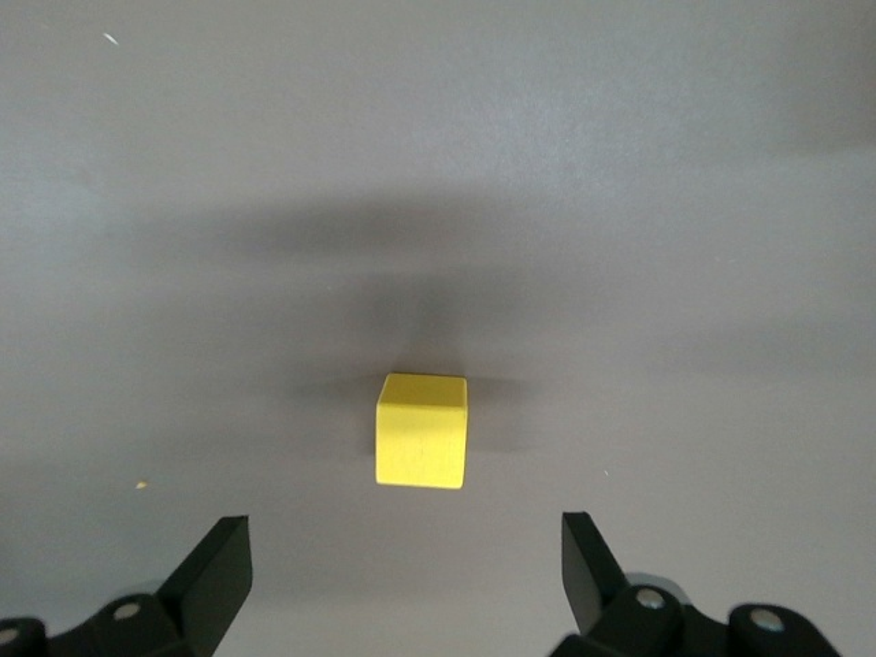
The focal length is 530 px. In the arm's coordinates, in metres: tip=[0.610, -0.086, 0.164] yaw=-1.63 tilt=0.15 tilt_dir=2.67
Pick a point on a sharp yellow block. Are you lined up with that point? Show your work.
Sharp yellow block: pixel (420, 407)
Spot straight below the gripper: (437, 358)
Offset right in the picture ≈ -0.006 m
Offset up in the picture ≈ -0.012 m
Picture right, in the arm's axes = (cos(yaw), sin(yaw)) = (cos(-1.63), sin(-1.63)) = (-0.059, -0.998)
Picture up, in the arm's axes = (-sin(yaw), cos(yaw)) = (0.998, -0.059)
Move = offset right × picture right + offset up × picture up = -0.006 × (-0.059, -0.998) + (-0.012) × (0.998, -0.059) = (-0.012, 0.007) m
New position = tip + move = (0.610, -0.086) + (-0.012, 0.007) = (0.598, -0.079) m
Distance to move = √((-0.012)² + 0.007²) = 0.014 m
Lined up (within 0.02 m)? 0.014 < 0.02, so yes
